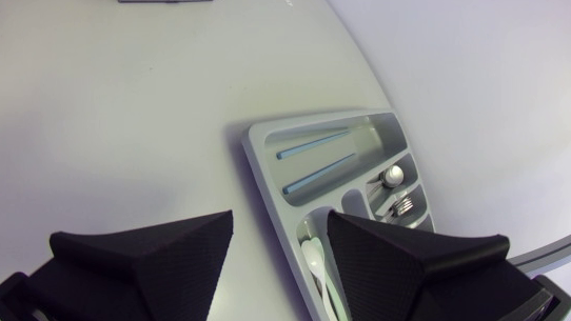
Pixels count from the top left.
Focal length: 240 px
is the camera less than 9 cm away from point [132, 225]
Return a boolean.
false
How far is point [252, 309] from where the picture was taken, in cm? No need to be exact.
~18 cm
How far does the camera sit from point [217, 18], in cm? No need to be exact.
~27 cm
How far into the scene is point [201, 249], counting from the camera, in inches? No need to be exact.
~3 in
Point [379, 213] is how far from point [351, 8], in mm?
~607 mm
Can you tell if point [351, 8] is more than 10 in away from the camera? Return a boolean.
true
